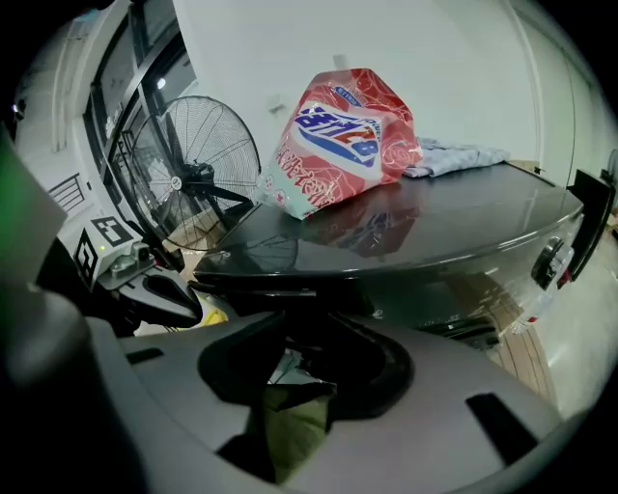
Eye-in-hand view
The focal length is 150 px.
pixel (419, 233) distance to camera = 9.6 cm
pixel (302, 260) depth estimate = 12.2 cm
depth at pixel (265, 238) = 17.6 cm
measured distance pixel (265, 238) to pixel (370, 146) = 18.3 cm
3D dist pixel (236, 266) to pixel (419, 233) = 18.0 cm
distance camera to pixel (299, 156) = 17.0 cm
